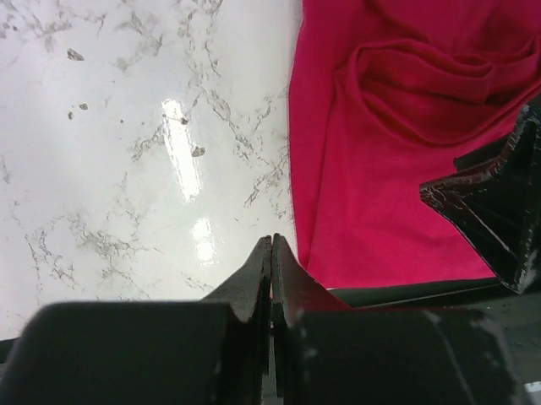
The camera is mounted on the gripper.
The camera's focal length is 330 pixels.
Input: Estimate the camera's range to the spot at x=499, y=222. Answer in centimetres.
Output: Roughly 16.2 centimetres.
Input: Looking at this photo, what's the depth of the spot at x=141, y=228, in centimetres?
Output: Roughly 26.8 centimetres.
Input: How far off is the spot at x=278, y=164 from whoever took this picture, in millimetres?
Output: Roughly 261 millimetres.
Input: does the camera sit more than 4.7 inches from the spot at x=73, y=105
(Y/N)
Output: Y.
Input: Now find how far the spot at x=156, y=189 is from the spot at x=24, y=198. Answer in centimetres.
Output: Roughly 10.2 centimetres.
